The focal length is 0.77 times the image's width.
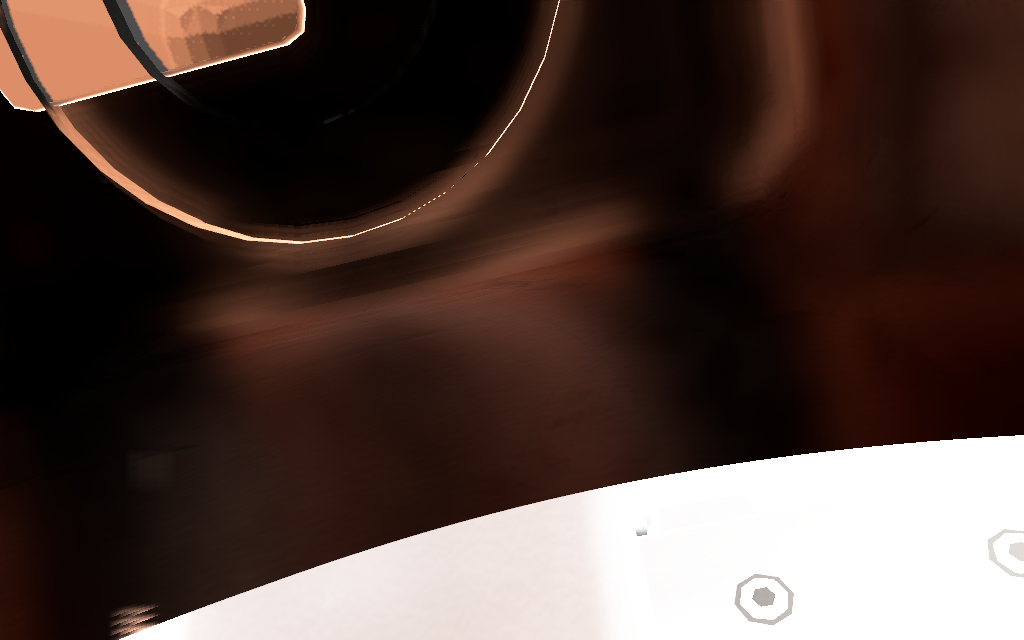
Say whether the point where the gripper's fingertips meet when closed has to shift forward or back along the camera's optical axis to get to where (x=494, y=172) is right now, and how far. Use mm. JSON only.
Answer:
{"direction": "back", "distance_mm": 100}

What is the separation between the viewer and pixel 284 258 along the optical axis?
0.199 feet

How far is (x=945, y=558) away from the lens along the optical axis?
0.215 ft

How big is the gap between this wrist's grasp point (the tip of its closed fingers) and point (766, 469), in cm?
20.3

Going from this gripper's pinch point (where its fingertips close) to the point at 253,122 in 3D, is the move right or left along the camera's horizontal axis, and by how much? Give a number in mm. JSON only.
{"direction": "left", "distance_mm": 18}

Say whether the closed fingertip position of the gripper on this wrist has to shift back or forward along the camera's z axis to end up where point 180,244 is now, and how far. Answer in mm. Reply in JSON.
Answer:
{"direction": "back", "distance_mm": 97}

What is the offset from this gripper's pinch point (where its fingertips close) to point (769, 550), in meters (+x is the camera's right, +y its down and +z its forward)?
(0.024, 0.030, -0.089)

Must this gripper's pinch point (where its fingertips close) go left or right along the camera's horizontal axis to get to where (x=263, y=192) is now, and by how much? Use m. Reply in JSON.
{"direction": "left", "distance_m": 0.017}

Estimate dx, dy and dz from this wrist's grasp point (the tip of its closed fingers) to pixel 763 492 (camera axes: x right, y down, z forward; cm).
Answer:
(10.4, 7.9, 16.4)

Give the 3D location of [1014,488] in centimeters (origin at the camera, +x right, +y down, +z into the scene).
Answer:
(4.4, 1.5, 6.9)

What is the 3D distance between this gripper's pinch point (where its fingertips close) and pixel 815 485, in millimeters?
215

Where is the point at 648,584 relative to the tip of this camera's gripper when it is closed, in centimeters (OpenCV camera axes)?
(1.4, 3.3, -8.9)

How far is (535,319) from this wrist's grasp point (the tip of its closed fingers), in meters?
0.12

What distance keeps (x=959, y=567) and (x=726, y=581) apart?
0.061ft

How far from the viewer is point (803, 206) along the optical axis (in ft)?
0.15

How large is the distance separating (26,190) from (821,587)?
7.1 cm

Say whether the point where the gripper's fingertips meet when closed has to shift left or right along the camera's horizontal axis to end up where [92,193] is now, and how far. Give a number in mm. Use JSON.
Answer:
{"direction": "left", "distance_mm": 31}

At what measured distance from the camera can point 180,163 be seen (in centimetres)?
6.1
